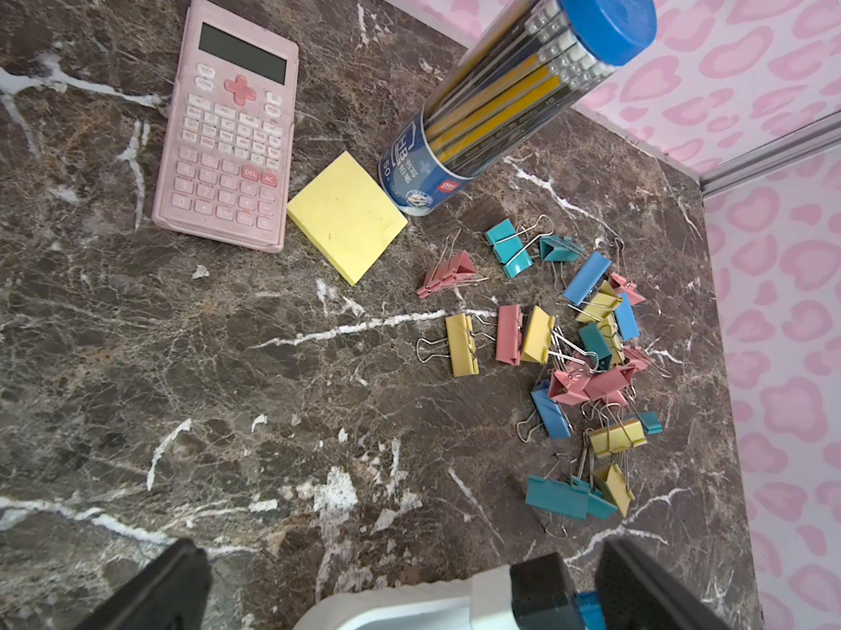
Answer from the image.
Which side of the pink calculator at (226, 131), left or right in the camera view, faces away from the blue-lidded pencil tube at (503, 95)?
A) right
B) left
B) left
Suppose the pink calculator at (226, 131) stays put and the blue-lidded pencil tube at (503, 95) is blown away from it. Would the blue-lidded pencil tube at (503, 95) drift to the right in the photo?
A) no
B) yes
B) yes
